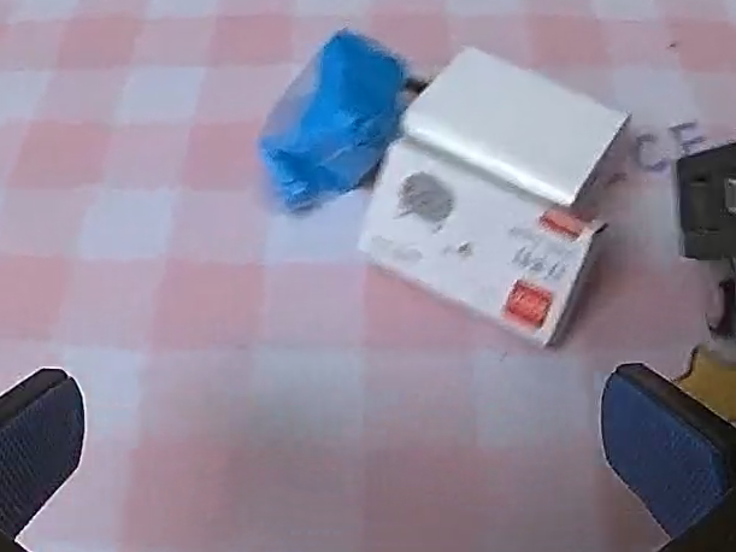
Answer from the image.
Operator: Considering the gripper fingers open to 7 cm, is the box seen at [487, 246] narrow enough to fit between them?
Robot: yes
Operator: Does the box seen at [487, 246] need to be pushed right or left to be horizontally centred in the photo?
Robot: left
